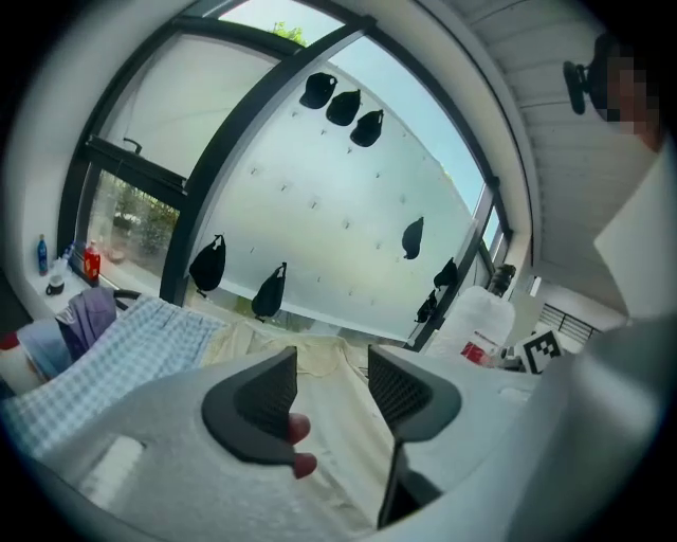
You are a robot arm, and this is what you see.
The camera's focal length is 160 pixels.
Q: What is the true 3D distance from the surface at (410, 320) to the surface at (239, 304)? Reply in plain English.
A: The real-world distance between the surface at (410, 320) and the surface at (239, 304) is approximately 120.2cm.
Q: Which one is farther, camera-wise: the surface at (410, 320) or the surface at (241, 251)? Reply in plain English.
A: Looking at the surface at (410, 320) and the surface at (241, 251), the one further back is the surface at (410, 320).
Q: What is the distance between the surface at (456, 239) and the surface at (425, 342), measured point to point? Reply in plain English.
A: A string stretched from the surface at (456, 239) to the surface at (425, 342) would measure 88.2cm.
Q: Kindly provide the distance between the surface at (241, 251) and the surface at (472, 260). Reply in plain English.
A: Measured in 3D, the distance from the surface at (241, 251) to the surface at (472, 260) is 165.8cm.
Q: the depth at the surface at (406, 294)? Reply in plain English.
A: From the viewpoint of this photo, the surface at (406, 294) is 106.4cm away.
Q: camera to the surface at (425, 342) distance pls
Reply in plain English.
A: The surface at (425, 342) sits 116.2cm from the camera.
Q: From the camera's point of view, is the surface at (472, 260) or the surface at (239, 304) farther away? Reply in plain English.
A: Depth comparison of the surface at (239, 304) and the surface at (472, 260): the farther is the surface at (472, 260).
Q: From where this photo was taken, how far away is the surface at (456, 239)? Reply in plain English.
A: The surface at (456, 239) lies at roughly 109.6cm from the camera.
